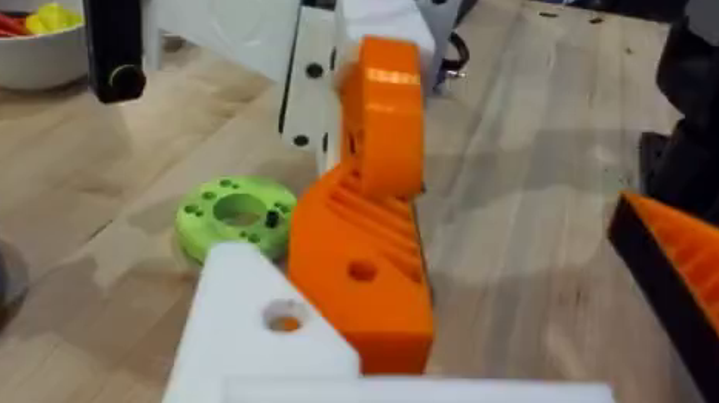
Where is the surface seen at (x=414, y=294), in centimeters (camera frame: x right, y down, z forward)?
(1.4, 2.4, 14.7)

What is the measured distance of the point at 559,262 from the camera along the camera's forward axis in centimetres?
42.0

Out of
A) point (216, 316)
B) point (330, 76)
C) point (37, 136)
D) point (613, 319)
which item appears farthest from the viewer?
point (37, 136)

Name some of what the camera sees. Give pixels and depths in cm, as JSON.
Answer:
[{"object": "green disc", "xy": [237, 213], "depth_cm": 42.9}, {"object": "orange fin", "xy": [367, 228], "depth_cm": 16.6}, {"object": "holder", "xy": [253, 346], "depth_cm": 12.1}]

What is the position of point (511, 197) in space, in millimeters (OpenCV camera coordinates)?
(130, -4, 478)

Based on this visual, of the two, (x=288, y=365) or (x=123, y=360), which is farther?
(x=123, y=360)

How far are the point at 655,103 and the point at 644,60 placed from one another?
12.8 cm

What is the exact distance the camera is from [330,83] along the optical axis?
0.788 feet

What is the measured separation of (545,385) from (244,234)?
0.994 feet

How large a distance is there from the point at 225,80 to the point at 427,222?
11.80 inches

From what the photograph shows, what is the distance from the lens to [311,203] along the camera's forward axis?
17.2 centimetres

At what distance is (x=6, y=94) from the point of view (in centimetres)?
55.4

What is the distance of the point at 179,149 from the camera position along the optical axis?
19.65 inches

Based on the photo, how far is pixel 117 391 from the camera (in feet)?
1.023

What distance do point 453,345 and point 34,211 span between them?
0.322 m

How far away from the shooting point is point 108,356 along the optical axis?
32.9cm

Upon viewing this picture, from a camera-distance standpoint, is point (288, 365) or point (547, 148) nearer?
point (288, 365)

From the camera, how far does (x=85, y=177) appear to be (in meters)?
0.458
